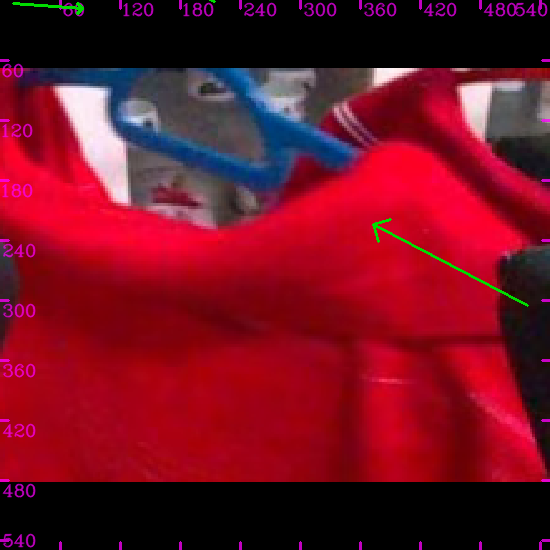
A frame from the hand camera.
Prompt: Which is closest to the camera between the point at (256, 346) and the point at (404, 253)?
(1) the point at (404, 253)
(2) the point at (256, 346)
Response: 1

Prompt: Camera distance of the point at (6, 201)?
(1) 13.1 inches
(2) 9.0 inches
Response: 2

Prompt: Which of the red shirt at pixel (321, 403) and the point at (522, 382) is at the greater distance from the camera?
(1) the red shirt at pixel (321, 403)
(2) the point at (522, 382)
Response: 1

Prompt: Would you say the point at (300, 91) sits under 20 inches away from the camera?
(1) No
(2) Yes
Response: 1

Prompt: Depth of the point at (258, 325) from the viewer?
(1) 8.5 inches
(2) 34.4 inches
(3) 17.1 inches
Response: 1

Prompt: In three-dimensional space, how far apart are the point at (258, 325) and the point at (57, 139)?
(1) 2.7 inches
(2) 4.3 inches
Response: 2

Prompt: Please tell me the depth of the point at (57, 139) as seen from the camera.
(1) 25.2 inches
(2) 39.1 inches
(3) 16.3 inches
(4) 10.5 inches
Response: 4

